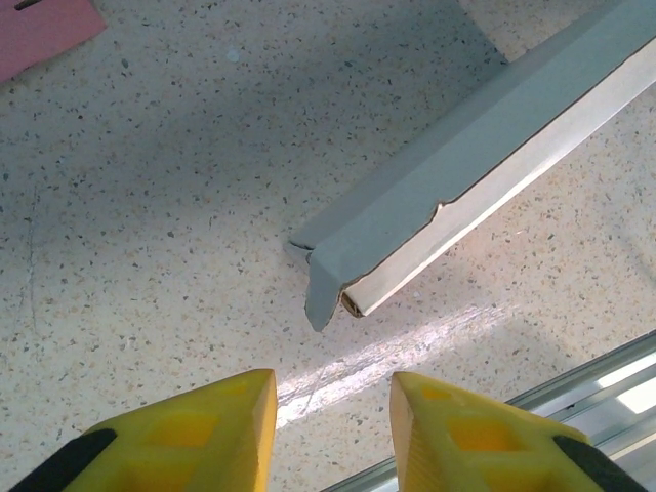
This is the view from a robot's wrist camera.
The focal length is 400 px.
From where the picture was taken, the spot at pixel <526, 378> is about 28.2 cm away.
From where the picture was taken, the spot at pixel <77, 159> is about 23.4 cm away.
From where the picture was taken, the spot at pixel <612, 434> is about 29.4 cm away.
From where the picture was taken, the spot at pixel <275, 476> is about 25.7 cm away.
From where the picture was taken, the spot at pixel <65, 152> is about 23.3 cm away.
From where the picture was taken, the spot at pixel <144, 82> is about 23.8 cm away.
